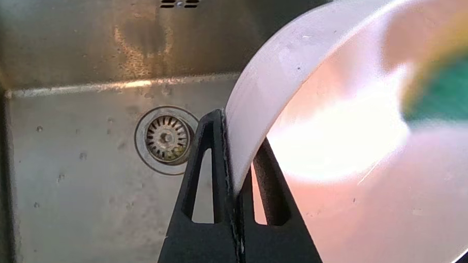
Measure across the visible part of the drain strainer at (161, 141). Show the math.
True span ≈ 11.1 cm
Edges: (154, 169), (172, 106)
Apparent span = √((172 - 154)² + (169 - 106)²) = 66 px
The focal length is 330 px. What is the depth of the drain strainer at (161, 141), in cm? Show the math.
Depth = focal length × true span / apparent span = 330 × 11.1 / 66 = 55.5 cm
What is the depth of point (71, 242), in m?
0.457
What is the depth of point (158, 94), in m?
0.562
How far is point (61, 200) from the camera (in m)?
0.472
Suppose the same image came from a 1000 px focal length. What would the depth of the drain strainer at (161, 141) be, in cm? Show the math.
Depth = focal length × true span / apparent span = 1000 × 11.1 / 66 = 168.2 cm
